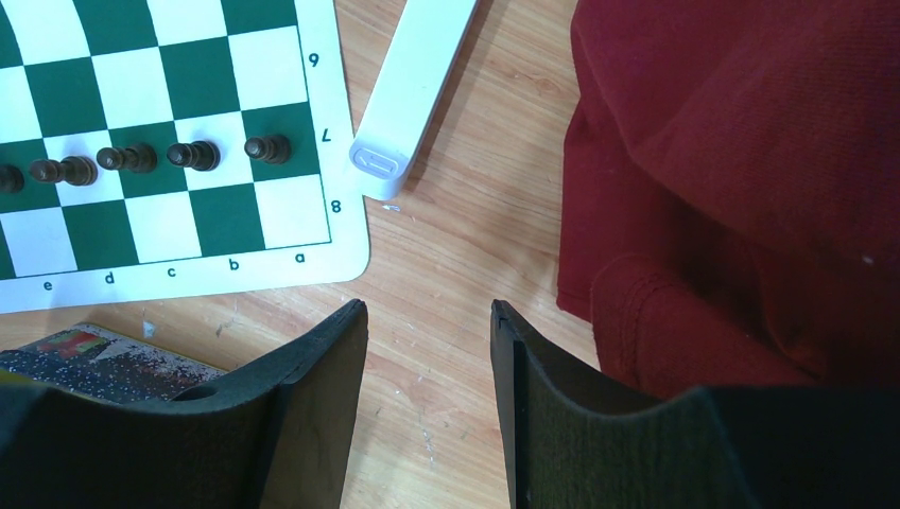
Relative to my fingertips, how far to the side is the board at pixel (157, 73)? Left: 14.4 centimetres
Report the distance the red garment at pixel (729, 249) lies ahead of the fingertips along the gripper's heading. Approximately 3.7 centimetres
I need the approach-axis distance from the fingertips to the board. Approximately 13.9 centimetres
